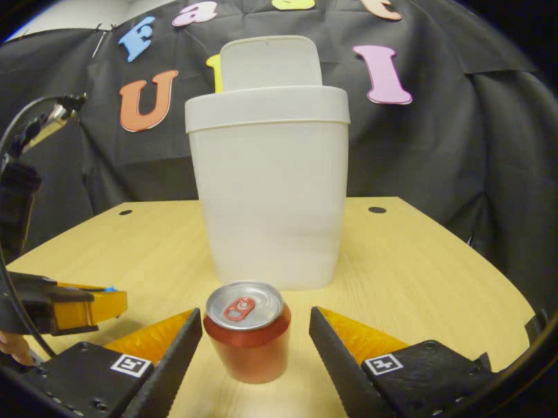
From this vantage point, how far off is the bin @ (272, 188), in cm?
25.3 centimeters from the camera.
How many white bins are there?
One
What is the distance between the camera and the point at (142, 242), in cm?
It's 46.0 centimeters away.
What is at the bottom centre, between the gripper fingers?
It is a red drink can with a silver top.
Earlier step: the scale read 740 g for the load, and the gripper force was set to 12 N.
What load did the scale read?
740 g
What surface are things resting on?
They are on a light wooden table.
